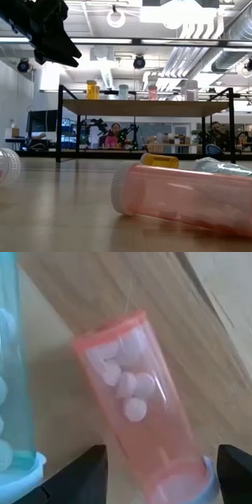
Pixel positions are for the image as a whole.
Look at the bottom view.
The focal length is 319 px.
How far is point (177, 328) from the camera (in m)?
0.106
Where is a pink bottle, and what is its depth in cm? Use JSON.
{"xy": [145, 418], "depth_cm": 9.8}
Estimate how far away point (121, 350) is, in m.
0.092
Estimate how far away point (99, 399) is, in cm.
9.7
